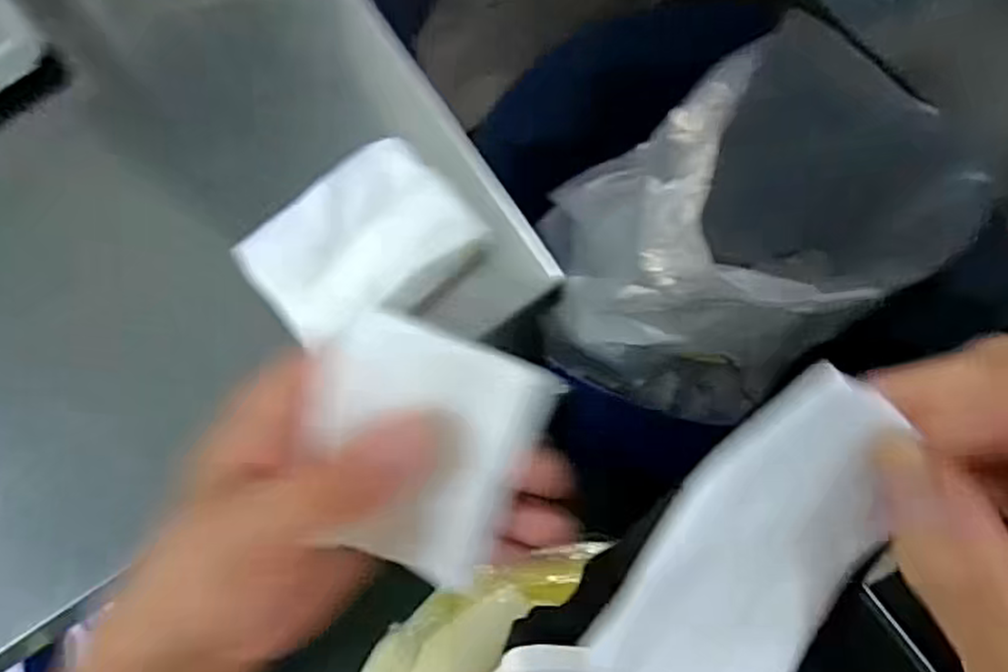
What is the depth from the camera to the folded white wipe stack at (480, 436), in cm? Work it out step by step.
Opposite edges: (458, 336), (366, 553)
Physical span across the line of sight: about 7.9 cm
Apparent span = sqrt((458 - 366)^2 + (553 - 336)^2) = 236 px
Focal length: about 720 px
Distance from the camera = focal length * physical span / apparent span = 720 * 7.9 / 236 = 24.1 cm
